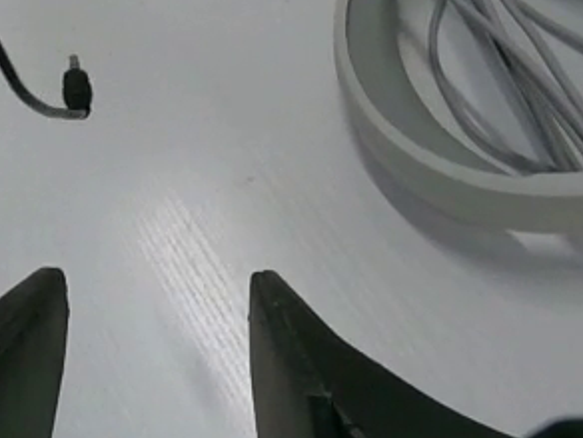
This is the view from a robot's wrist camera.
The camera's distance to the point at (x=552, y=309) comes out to 34 cm.
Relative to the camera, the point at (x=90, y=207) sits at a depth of 37 cm.
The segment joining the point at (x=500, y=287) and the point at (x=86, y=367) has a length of 18 cm.
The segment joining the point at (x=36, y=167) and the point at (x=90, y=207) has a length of 4 cm.
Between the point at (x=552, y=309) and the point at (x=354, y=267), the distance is 8 cm.
